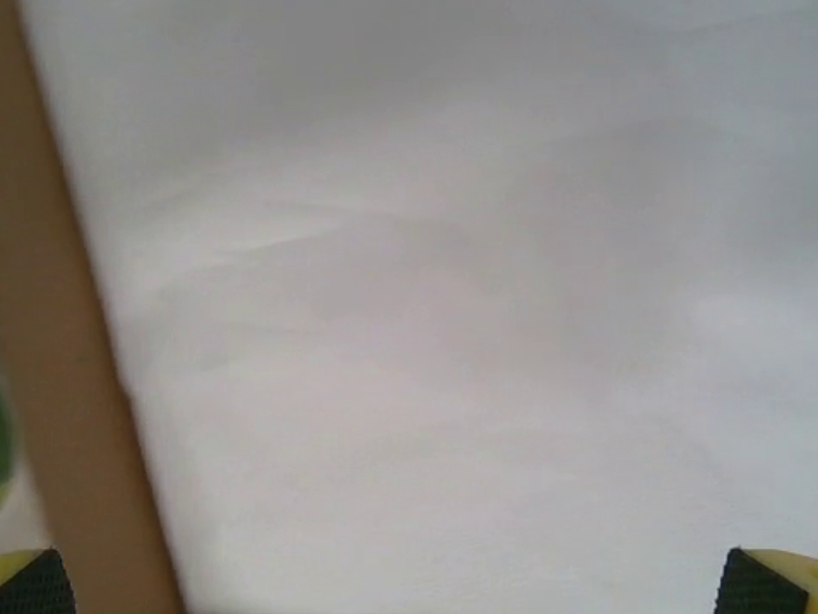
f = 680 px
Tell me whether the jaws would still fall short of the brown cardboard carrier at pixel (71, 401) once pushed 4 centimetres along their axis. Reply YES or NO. YES
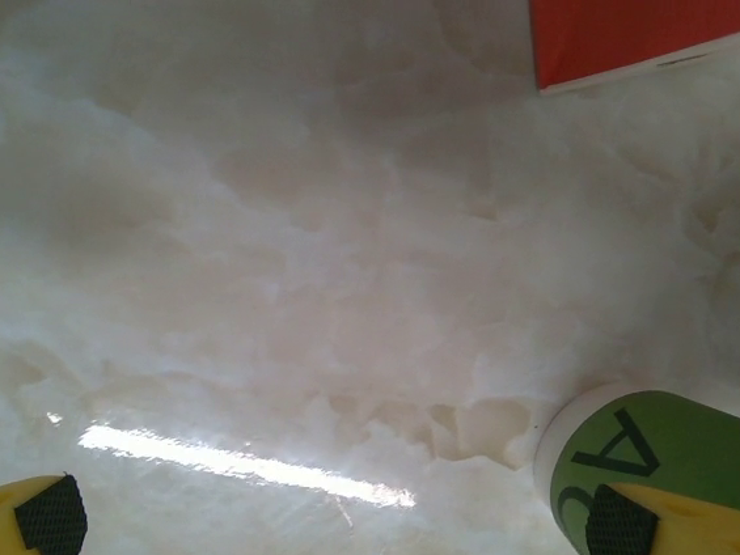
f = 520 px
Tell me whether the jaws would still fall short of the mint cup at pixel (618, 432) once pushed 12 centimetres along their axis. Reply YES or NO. NO
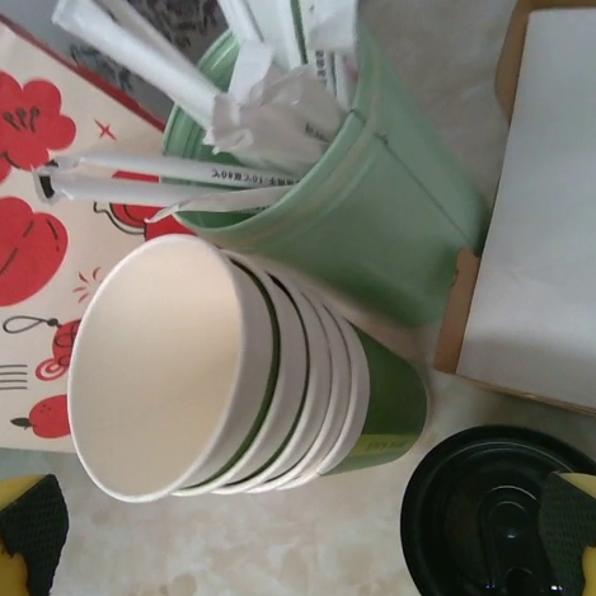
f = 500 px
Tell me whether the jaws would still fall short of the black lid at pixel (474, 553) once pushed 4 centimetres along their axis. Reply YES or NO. YES
